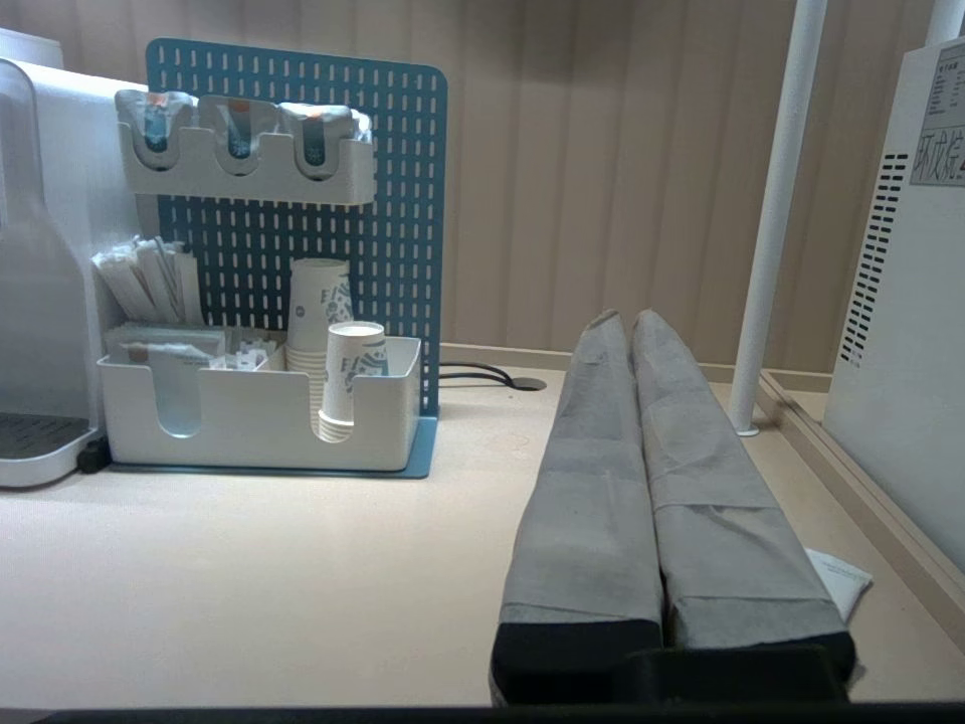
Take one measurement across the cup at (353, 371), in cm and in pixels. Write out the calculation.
Physical size ≈ 5.6 cm
Opposite edges: (326, 369), (387, 374)
Apparent size = √((387 - 326)² + (374 - 369)²) = 61 px
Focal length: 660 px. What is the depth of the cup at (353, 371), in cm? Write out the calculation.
Distance from the camera = focal length · physical size / apparent size = 660 · 5.6 / 61 = 60.6 cm
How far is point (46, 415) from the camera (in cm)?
64.8
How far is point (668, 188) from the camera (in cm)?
96.3
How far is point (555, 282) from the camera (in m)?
1.004
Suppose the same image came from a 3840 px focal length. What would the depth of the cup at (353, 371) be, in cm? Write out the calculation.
Distance from the camera = focal length · physical size / apparent size = 3840 · 5.6 / 61 = 352.5 cm
